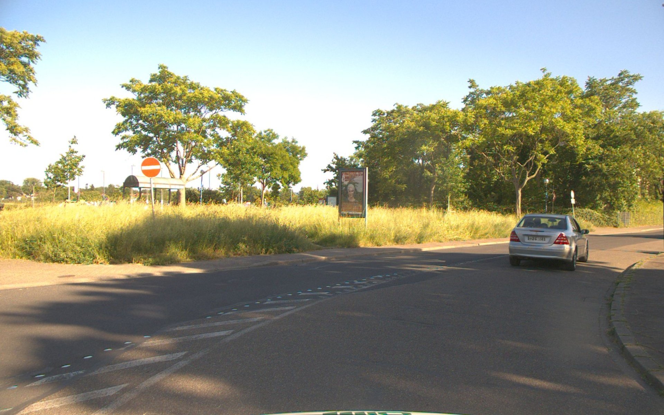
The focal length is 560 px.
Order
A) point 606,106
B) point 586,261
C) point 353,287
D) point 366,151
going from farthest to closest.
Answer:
point 366,151
point 606,106
point 586,261
point 353,287

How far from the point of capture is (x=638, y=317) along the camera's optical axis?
317 inches

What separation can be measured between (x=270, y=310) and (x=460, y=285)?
4656 mm

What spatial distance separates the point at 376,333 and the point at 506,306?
329 centimetres

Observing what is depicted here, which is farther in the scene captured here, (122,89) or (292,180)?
(292,180)

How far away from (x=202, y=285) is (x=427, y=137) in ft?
121

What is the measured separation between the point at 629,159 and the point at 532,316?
44445 millimetres

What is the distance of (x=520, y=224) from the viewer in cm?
1492

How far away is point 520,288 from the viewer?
37.0ft

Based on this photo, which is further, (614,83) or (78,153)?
(614,83)

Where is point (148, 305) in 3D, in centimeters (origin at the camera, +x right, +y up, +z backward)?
(-282, -144, -831)

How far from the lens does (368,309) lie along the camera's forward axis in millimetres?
8514

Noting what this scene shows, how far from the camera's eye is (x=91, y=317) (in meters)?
7.45

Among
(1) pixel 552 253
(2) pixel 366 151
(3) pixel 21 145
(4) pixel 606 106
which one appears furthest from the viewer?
(2) pixel 366 151

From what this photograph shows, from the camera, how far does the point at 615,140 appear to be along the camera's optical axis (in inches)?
1926

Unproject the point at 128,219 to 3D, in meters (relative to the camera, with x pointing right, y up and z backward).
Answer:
(-6.80, -0.47, -18.15)

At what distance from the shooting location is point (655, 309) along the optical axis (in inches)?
342

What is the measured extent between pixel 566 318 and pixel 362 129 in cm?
4972

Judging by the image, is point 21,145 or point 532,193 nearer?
point 21,145

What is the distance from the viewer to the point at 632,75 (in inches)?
1962

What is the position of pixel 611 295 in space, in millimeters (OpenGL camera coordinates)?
(5459, -1729, -11131)

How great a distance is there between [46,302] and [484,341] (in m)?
6.42

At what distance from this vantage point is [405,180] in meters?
53.3
